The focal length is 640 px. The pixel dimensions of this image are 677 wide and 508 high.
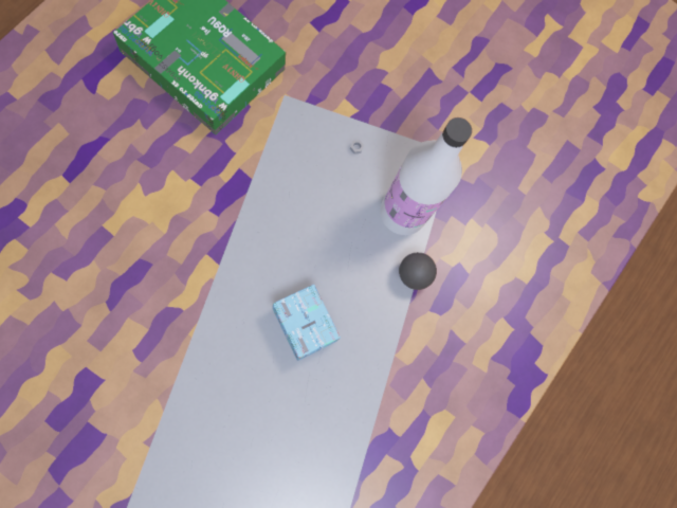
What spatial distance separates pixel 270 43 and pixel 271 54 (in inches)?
0.72

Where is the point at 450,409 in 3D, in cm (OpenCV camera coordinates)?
(16.4, 22.8, 94.3)

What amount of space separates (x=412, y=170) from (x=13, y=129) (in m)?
0.61

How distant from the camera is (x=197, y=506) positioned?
87.4 centimetres

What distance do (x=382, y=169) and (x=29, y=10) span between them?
1.35 metres

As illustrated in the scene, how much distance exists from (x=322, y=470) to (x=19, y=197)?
1.943 feet

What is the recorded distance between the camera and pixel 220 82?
0.97 metres

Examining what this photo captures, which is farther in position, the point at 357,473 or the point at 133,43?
the point at 133,43

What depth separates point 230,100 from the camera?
38.07 inches

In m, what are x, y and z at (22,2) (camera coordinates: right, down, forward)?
(-0.889, -0.708, 1.821)

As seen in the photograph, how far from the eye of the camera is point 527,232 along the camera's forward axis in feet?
3.37

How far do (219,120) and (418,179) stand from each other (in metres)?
0.34

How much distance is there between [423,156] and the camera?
2.604 feet

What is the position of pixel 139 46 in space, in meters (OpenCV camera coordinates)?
(-0.300, -0.313, 0.972)

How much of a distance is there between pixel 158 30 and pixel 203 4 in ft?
0.27

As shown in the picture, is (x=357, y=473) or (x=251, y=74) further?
(x=251, y=74)

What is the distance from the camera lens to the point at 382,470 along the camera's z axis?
912 millimetres

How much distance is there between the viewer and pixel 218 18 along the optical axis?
3.276 feet

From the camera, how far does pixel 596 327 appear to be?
177.0 centimetres

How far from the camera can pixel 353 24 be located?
1.08 m
